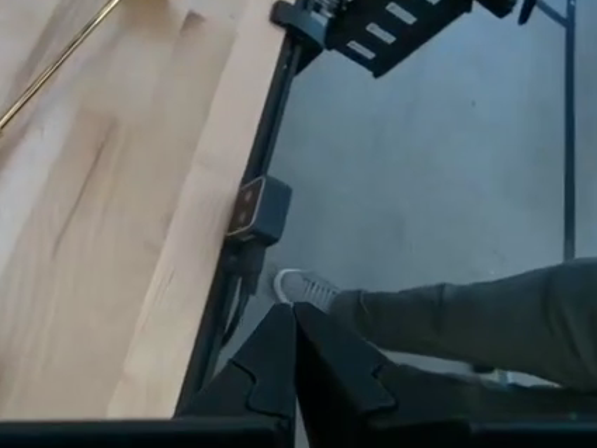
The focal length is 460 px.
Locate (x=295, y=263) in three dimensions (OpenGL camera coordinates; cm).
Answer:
(-1.2, -11.9, -137.0)

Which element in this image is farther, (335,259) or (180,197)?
(335,259)

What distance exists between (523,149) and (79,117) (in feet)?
7.02

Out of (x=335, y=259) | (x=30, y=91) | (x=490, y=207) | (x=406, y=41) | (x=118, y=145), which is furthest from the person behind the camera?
(x=490, y=207)

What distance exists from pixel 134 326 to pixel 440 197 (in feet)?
5.26

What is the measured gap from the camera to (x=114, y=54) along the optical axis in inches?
13.88

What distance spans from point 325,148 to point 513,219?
35.97 inches

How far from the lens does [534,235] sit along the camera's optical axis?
1996 millimetres

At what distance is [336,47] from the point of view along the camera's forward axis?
0.73 meters

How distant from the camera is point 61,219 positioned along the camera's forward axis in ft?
0.98

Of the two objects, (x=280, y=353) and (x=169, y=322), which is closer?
(x=280, y=353)

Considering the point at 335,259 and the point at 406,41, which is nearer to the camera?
the point at 406,41

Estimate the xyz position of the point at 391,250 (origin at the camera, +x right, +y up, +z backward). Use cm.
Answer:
(30.6, -9.1, -157.5)

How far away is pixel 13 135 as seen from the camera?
0.976 ft

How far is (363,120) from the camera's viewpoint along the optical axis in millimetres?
1671

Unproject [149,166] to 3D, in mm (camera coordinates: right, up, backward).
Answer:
(-116, 45, -343)

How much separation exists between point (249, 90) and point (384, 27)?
0.35m

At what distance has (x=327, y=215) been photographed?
147.9 cm

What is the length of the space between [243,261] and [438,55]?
1915mm

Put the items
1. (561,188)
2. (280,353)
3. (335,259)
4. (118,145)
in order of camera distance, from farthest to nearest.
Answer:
(561,188), (335,259), (118,145), (280,353)

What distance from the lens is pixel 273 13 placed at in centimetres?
44.6

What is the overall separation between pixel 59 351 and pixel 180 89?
226mm

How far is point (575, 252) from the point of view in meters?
2.11
